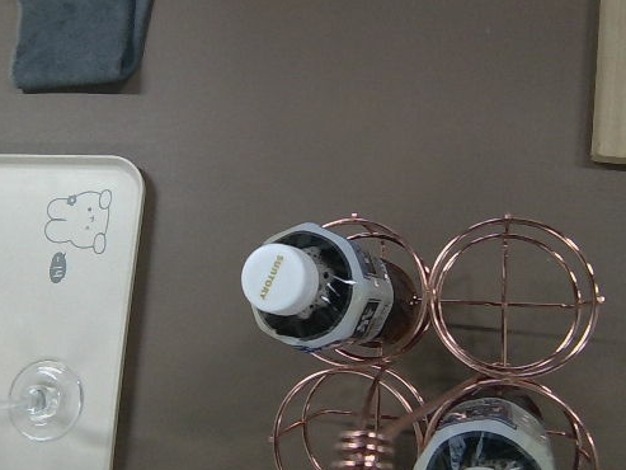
The picture puts the surface at [172, 8] at a depth of 56.8 centimeters.
Looking through the camera, the surface at [50, 442] is about 49.9 centimeters away.
Along the camera's viewing axis, the surface at [84, 276] is 52.6 centimeters out.
The distance from the camera to the surface at [622, 84] is 47.2 centimeters.
